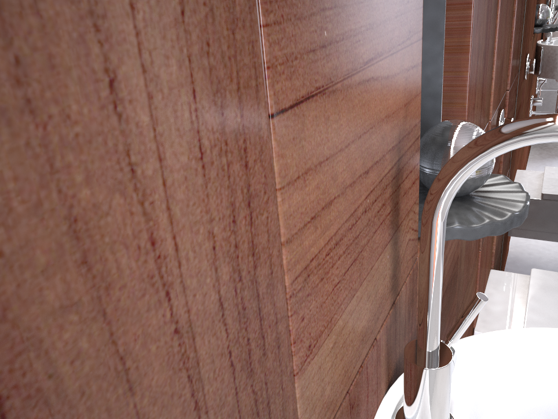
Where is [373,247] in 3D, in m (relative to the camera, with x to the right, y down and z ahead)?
(0.08, 0.03, 0.43)

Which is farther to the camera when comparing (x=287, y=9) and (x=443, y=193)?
(x=443, y=193)

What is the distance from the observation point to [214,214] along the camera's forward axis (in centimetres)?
22

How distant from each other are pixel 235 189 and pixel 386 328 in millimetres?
323

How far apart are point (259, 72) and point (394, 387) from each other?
41 centimetres

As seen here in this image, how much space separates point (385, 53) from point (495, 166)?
102 centimetres

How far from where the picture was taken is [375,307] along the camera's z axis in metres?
0.46

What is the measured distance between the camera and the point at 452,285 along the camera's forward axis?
0.89 metres

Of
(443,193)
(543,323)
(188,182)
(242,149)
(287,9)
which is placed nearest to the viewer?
(188,182)

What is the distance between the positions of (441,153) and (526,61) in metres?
1.14

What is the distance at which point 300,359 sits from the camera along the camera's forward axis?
317 millimetres

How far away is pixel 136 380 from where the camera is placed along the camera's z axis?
0.18 metres

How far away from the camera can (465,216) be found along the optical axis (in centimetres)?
64

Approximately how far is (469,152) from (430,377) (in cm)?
20

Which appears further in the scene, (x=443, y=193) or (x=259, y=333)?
(x=443, y=193)

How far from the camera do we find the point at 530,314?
1305 mm

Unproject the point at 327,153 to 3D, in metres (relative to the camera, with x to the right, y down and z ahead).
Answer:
(0.03, -0.03, 0.32)

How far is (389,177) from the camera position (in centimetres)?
45

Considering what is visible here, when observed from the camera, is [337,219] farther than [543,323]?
No

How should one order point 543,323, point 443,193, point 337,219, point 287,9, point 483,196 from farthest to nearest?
point 543,323 → point 483,196 → point 443,193 → point 337,219 → point 287,9

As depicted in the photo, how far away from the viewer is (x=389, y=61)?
41cm

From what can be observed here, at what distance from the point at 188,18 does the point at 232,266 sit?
0.11 m

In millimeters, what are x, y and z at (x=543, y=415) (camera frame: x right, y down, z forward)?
(325, 252, 628)
